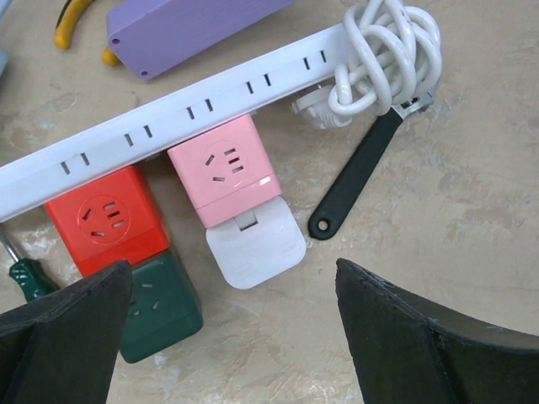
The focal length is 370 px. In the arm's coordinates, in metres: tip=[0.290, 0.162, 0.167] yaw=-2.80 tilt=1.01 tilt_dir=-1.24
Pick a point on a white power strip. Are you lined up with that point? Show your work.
White power strip: pixel (14, 188)
Spot straight below the gripper: (232, 275)
Offset right in the picture ≈ -0.131 m
Offset up in the picture ≈ 0.050 m
Picture right, in the arm's axes = (cos(yaw), sin(yaw)) = (cos(-2.80), sin(-2.80)) = (-0.942, -0.335)
Picture up, in the arm's axes = (-sin(yaw), cos(yaw)) = (0.335, -0.942)
Move = offset right × picture right + offset up × picture up = -0.131 × (-0.942, -0.335) + 0.050 × (0.335, -0.942) = (0.140, -0.003) m
Goal = tip + move = (0.290, 0.162) + (0.140, -0.003) = (0.430, 0.159) m
Length of the move = √(0.140² + (-0.003)²) = 0.140 m
Lined up (within 0.02 m)? 0.140 ≥ 0.02, so no
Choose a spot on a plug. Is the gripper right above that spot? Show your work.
Plug: pixel (220, 160)
Spot straight below the gripper: (232, 275)
Offset right in the picture ≈ -0.008 m
Offset up in the picture ≈ 0.073 m
Picture right, in the arm's axes = (cos(yaw), sin(yaw)) = (cos(-2.80), sin(-2.80)) = (-0.942, -0.335)
Picture up, in the arm's axes = (-sin(yaw), cos(yaw)) = (0.335, -0.942)
Move = offset right × picture right + offset up × picture up = -0.008 × (-0.942, -0.335) + 0.073 × (0.335, -0.942) = (0.032, -0.066) m
Goal = tip + move = (0.290, 0.162) + (0.032, -0.066) = (0.322, 0.096) m
Length of the move = √(0.032² + (-0.066)²) = 0.073 m
Lined up (within 0.02 m)? 0.073 ≥ 0.02, so no
